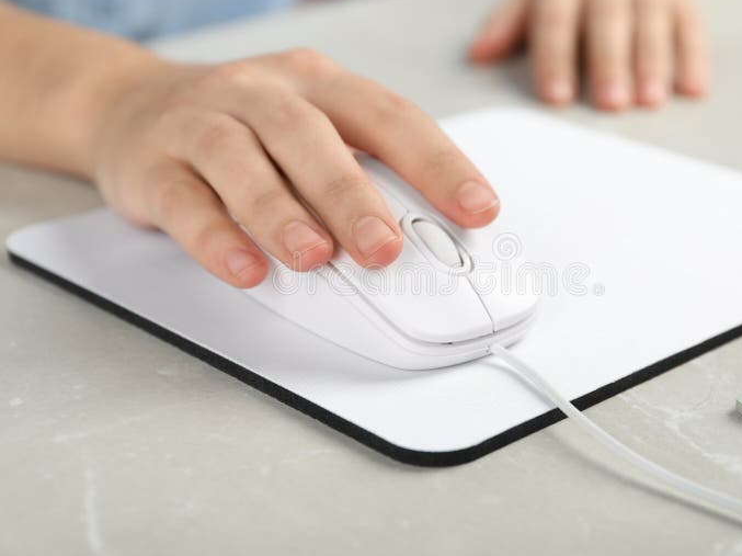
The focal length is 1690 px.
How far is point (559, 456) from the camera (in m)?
0.46
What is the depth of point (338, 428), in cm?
47.4
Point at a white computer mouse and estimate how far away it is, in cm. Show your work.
Location: (409, 293)
Endpoints: (247, 291), (536, 297)
Size in the image = sqrt((536 - 247)^2 + (297 - 291)^2) = 289 px
Physical size: about 8.6 cm
Depth = focal length * physical size / size in the image = 1690 * 8.6 / 289 = 50.3 cm
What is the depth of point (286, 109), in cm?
55.5
